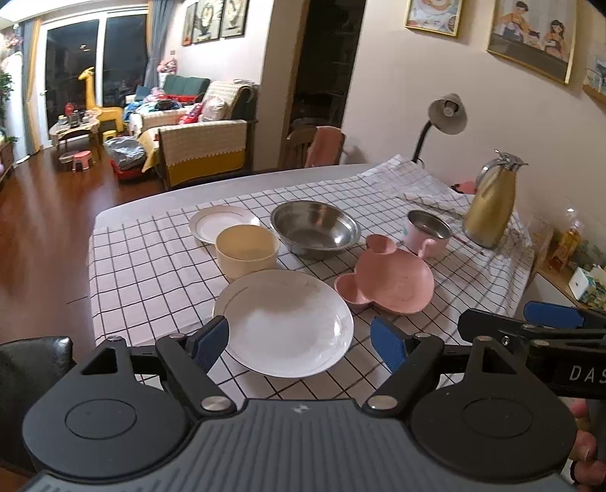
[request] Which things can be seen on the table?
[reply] There are white plates, a cream cup, a steel bowl, a pink dish, a pink mug, a lamp and a gold jug on a checked cloth.
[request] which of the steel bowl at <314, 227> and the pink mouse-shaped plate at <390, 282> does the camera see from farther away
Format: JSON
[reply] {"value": "steel bowl"}
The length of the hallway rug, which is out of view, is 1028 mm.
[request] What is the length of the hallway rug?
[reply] The hallway rug is 1028 mm long.
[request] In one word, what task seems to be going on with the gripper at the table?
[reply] Tidying
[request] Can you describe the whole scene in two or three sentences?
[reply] A dark gripper reaches toward a dining table covered with a checked cloth, where plates, bowls and cups are set out. A lamp and a gold jug stand near the wall on the right. Behind the table is a living area with a sofa, a wooden floor and framed pictures on the walls.
